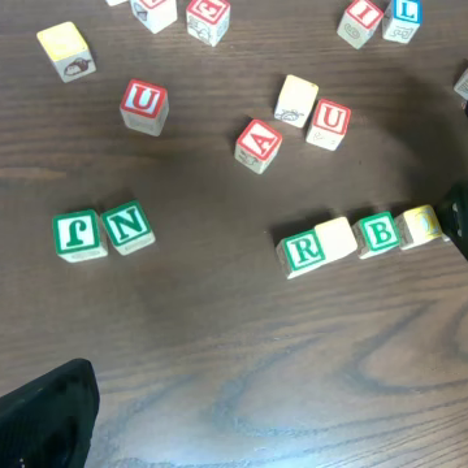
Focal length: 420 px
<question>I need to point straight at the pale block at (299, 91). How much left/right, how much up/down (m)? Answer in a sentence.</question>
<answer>The end effector points straight at the pale block at (299, 91) after shifting 0.001 meters to the right and 0.021 meters up.</answer>
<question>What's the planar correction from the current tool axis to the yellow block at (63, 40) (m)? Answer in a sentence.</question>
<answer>In the gripper's frame, pointing the fingers straight at the yellow block at (63, 40) calls for a shift of 0.192 meters to the left and 0.064 meters up.</answer>
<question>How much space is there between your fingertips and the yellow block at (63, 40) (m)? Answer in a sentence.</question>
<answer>The separation between the fingertips and the yellow block at (63, 40) measures 0.366 meters.</answer>
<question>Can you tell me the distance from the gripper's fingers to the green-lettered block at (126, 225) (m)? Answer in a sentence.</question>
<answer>The straight-line distance between the gripper tips and the green-lettered block at (126, 225) is 0.259 meters.</answer>
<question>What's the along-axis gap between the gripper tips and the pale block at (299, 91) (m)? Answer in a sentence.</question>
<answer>For the fingertips to be even with the pale block at (299, 91), the arm must advance 0.323 meters.</answer>
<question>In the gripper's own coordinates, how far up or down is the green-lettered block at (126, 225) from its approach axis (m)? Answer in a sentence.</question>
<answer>In gripper coordinates, the vertical correction needed to align with the green-lettered block at (126, 225) is 0.061 meters down.</answer>
